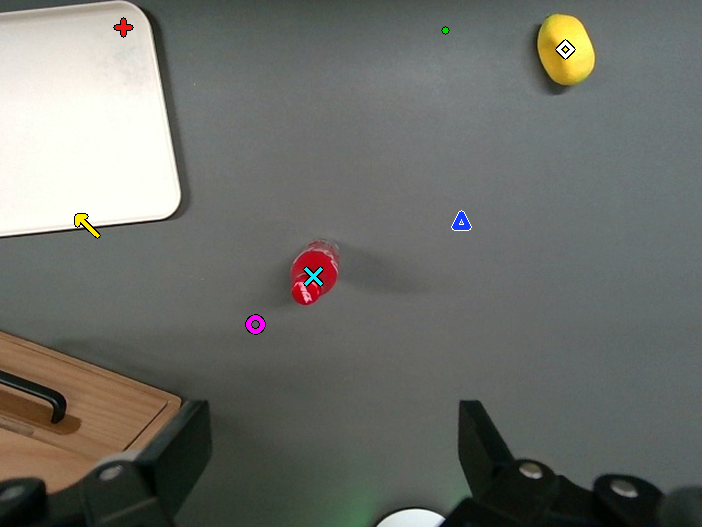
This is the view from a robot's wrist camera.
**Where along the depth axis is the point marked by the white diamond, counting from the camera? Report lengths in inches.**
The depth is 19.8 inches.

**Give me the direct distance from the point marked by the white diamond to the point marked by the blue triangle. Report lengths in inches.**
Looks like 9.4 inches.

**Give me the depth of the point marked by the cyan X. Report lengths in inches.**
16.4 inches, roughly.

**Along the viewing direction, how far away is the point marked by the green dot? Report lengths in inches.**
Maybe 21.2 inches.

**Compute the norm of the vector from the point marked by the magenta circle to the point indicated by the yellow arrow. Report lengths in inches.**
My estimate is 11.2 inches.

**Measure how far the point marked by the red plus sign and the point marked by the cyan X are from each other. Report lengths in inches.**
It comes to 16.5 inches.

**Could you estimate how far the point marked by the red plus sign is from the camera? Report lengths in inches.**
Its depth is about 21.0 inches.

